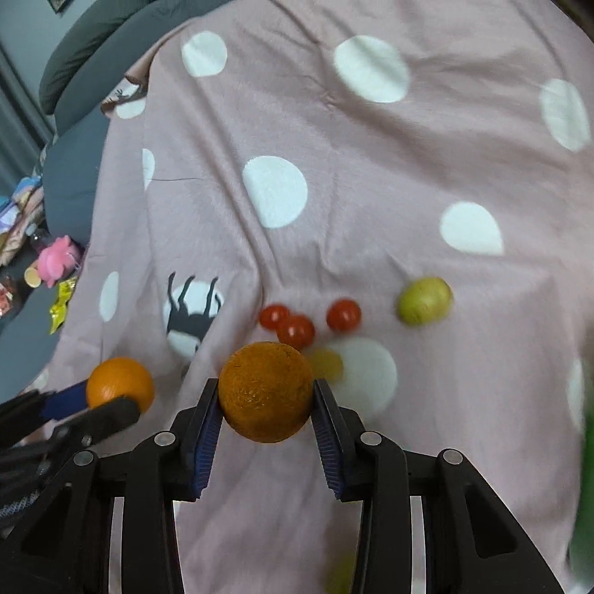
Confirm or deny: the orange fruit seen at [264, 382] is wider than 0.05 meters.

Nope.

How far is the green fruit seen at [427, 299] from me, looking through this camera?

About 0.184 meters.

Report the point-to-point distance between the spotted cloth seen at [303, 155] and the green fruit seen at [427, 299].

About 0.176 meters.

